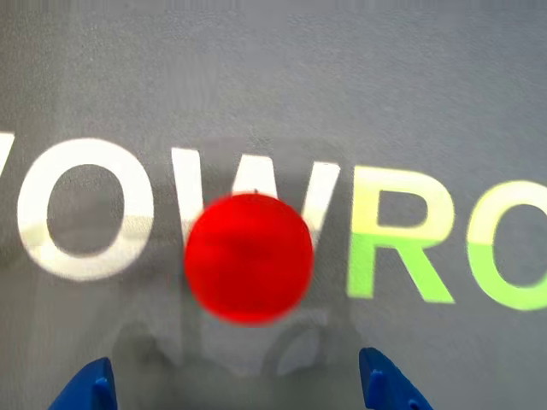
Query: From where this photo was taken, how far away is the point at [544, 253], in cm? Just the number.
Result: 11.6
